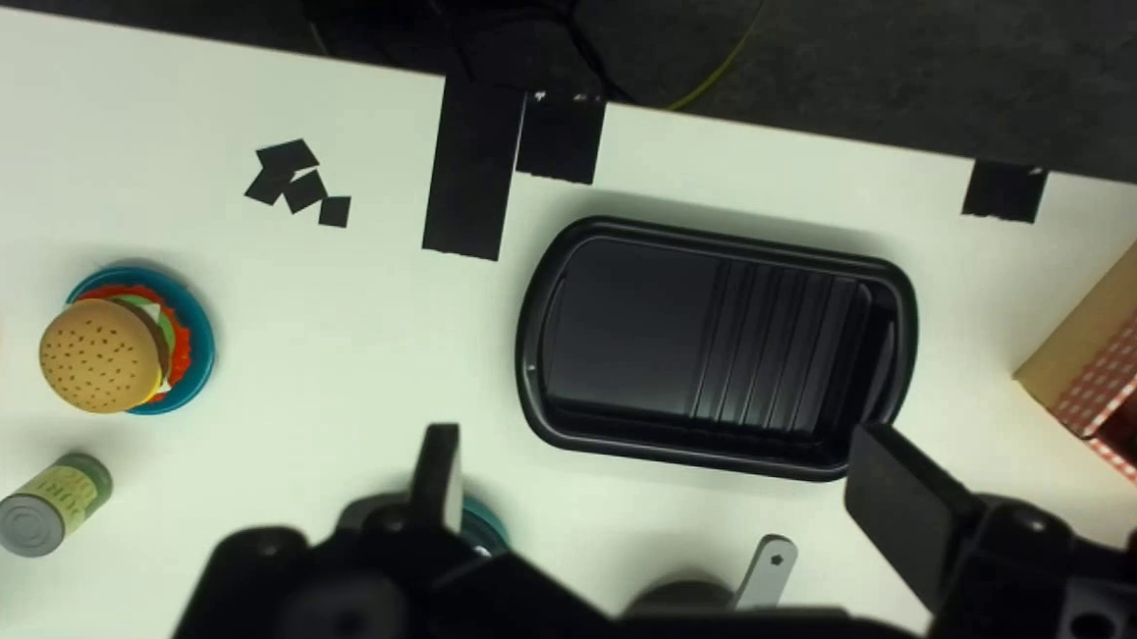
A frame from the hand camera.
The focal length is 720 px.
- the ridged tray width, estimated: 15.1 cm
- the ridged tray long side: 25.5 cm
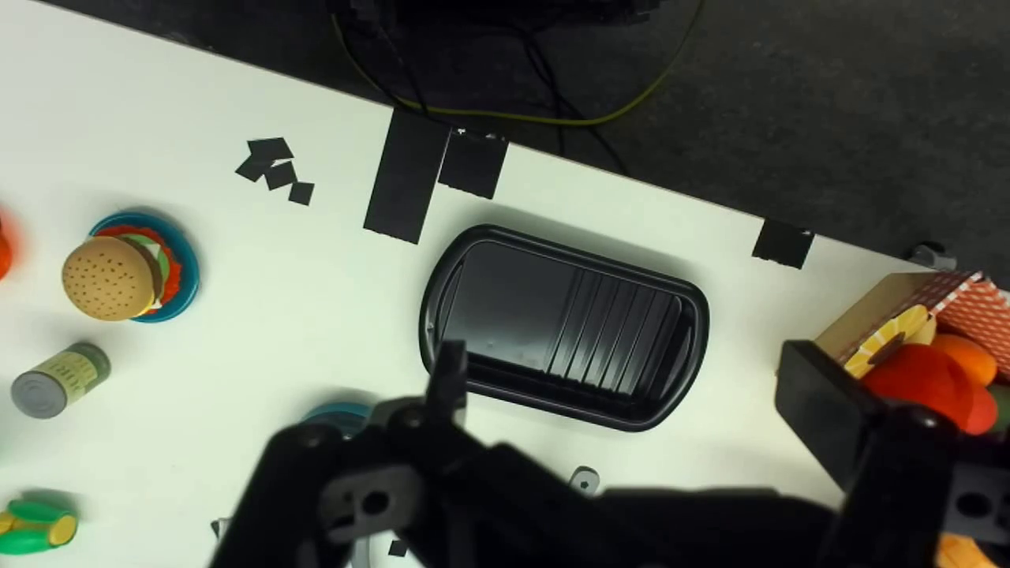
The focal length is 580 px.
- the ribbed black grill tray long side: 25.7 cm
